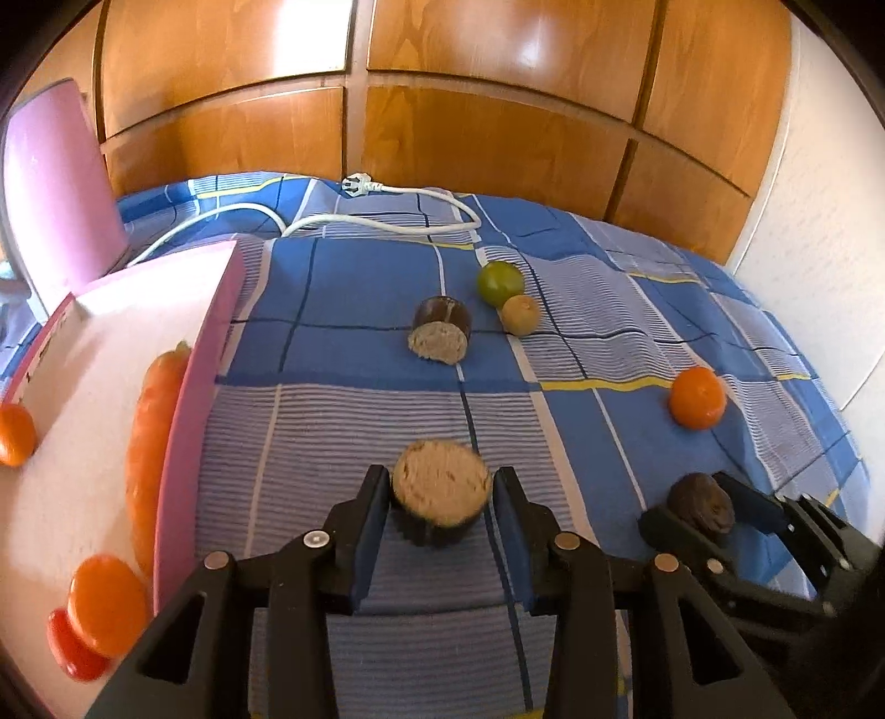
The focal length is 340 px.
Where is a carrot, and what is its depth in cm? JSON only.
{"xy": [150, 448], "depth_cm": 9.2}
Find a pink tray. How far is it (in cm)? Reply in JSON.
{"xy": [188, 421], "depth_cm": 10.7}
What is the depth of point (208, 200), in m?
0.30
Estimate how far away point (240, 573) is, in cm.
6.2
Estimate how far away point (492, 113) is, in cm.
31.0
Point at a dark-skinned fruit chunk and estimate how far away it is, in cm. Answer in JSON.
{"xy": [441, 490], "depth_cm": 9.9}
